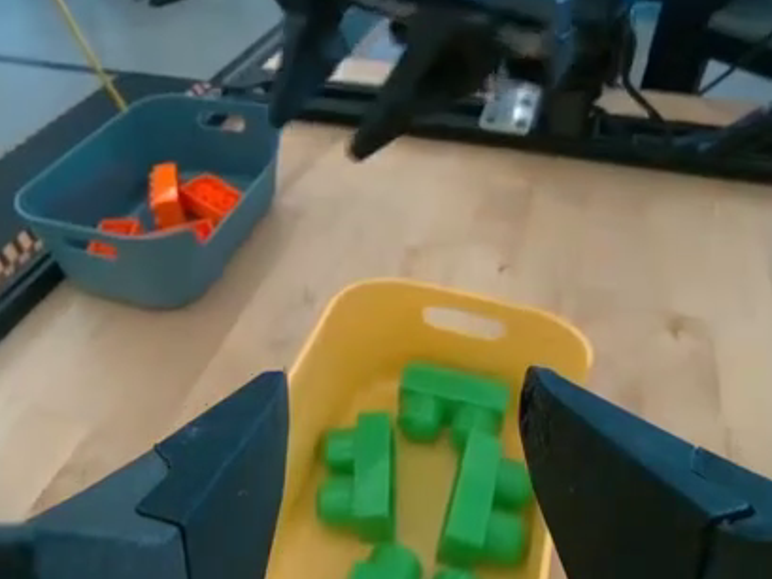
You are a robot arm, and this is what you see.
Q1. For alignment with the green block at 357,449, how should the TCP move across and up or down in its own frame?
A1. Left 0.6 cm and down 13.5 cm.

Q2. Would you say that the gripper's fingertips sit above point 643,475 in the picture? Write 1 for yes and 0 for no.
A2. 1.

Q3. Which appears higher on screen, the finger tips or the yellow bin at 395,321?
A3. The yellow bin at 395,321.

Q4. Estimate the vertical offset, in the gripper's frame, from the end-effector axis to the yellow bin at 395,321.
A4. Down 8.5 cm.

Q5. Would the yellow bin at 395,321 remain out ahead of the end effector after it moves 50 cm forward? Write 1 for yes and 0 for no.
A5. 0

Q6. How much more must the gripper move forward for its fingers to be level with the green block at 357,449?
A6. About 18.7 cm.

